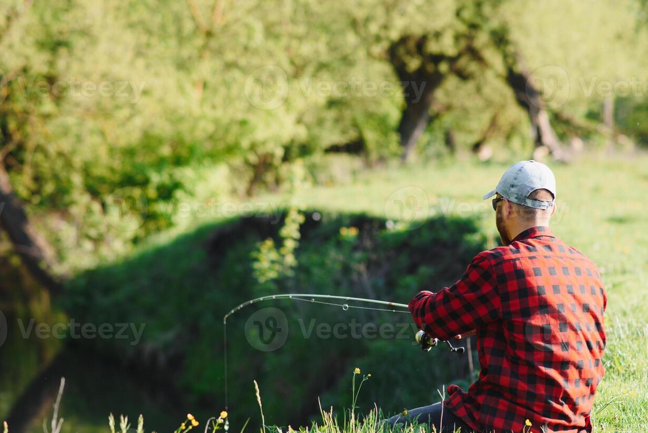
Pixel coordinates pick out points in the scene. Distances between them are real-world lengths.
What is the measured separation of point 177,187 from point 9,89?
456 centimetres

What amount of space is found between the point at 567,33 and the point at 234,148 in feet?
31.7

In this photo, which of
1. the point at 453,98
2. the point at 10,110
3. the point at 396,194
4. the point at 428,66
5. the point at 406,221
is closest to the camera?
the point at 406,221

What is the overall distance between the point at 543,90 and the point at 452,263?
70.9 ft

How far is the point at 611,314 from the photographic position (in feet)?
36.0

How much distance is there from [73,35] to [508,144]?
39.4 metres

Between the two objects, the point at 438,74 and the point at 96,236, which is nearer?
the point at 96,236

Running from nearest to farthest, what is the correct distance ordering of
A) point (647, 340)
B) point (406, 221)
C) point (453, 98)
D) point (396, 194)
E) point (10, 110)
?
1. point (647, 340)
2. point (406, 221)
3. point (396, 194)
4. point (10, 110)
5. point (453, 98)

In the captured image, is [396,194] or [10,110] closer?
[396,194]

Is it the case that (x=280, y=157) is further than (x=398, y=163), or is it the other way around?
(x=280, y=157)

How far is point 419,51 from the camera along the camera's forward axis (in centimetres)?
4118

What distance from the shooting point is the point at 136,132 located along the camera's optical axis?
31.6 meters

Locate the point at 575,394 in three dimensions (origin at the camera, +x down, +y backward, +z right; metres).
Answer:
(0.84, -6.52, 1.19)

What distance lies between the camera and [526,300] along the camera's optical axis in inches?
250

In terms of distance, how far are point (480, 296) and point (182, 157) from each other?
27077 mm

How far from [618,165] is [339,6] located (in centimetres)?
1178

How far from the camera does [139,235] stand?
3337 centimetres

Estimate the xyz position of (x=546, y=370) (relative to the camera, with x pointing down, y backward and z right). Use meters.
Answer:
(0.71, -6.32, 1.02)

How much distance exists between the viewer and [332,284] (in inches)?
779

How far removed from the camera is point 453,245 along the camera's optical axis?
17792 millimetres

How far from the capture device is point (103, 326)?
1140 inches

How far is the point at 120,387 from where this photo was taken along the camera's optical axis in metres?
25.0

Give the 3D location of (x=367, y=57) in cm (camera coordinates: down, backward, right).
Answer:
(-484, -4206, 131)
